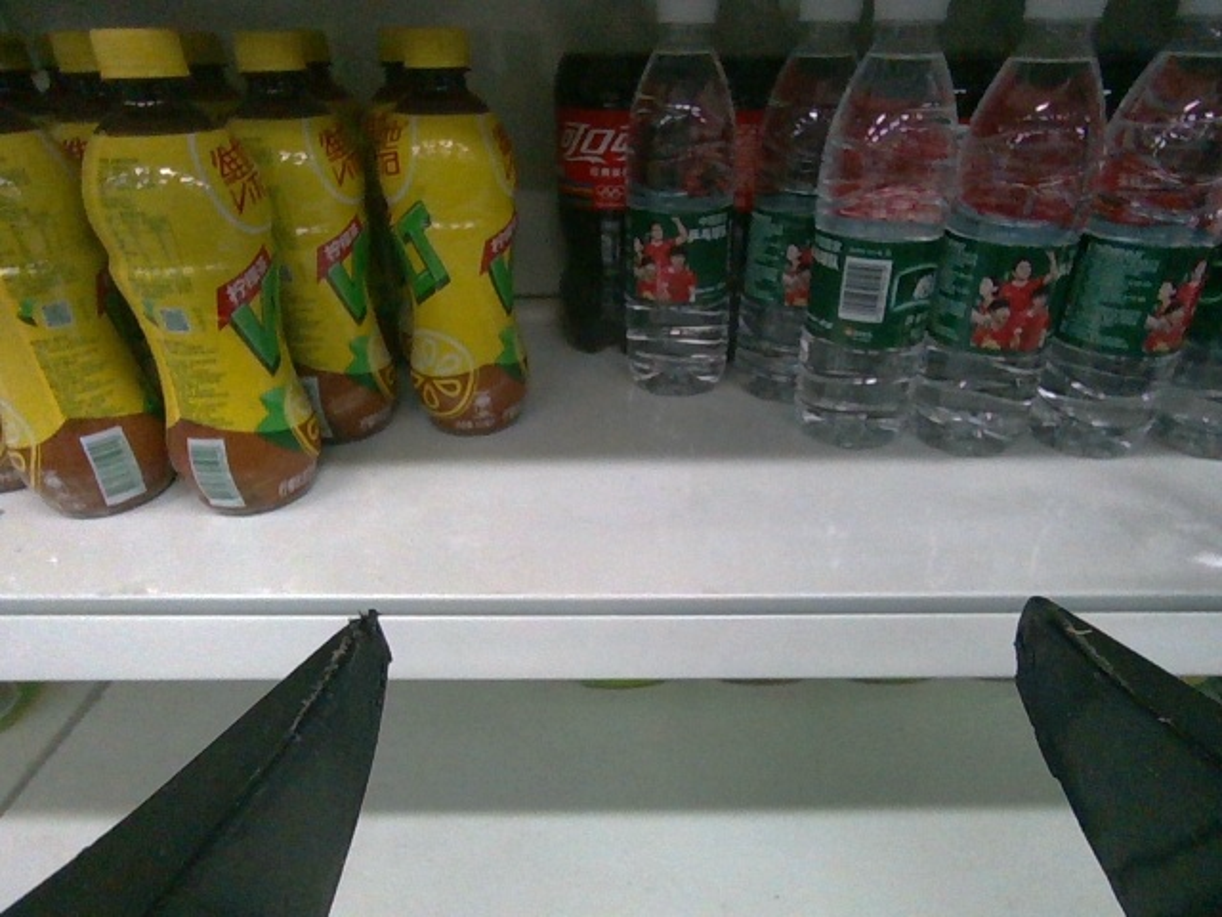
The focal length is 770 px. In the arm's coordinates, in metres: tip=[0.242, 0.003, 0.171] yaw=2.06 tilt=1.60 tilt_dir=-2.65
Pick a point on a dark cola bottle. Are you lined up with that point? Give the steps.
Dark cola bottle: pixel (590, 213)
Where the gripper would land if it went straight down: below the image
Offset right in the image: about -0.031 m
Offset up in the image: about 0.434 m
Image right, in the arm's axes = (cos(yaw), sin(yaw)) = (cos(2.06), sin(2.06)) = (-0.470, 0.883)
Image up, in the arm's axes = (-sin(yaw), cos(yaw)) = (-0.883, -0.470)
Move = offset right * image right + offset up * image up = -0.031 * (-0.470, 0.883) + 0.434 * (-0.883, -0.470) = (-0.369, -0.231) m
New position = tip + move = (0.242, 0.003) + (-0.369, -0.231) = (-0.127, -0.228) m
Length of the move = sqrt((-0.369)^2 + (-0.231)^2) = 0.435 m
Lined up (within 0.02 m)? 0.435 >= 0.02, so no
